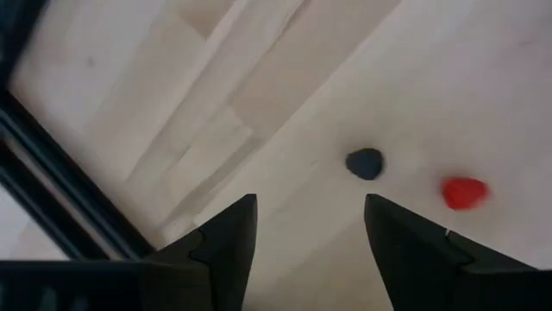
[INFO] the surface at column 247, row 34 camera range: 22.1 cm
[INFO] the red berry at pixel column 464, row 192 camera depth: 19.9 cm
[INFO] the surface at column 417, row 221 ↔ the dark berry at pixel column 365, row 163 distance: 13.7 cm
